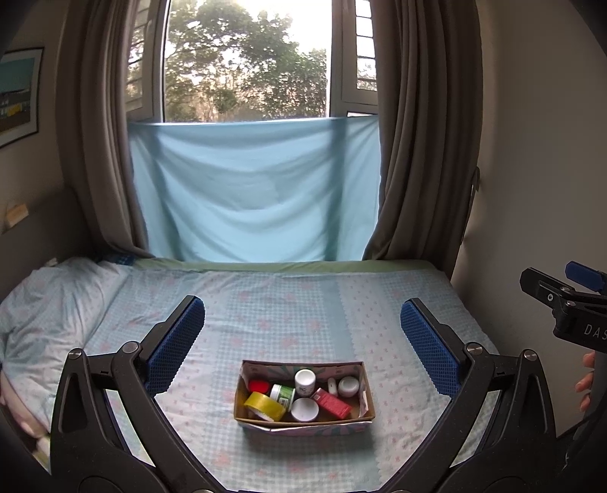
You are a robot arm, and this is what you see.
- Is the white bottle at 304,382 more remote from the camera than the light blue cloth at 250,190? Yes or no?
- no
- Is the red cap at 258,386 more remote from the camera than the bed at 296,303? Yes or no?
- no
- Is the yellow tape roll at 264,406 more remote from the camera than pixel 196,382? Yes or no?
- no
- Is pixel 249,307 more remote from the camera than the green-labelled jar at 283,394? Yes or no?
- yes
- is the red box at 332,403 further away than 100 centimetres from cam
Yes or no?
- no
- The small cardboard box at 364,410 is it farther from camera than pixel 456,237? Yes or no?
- no
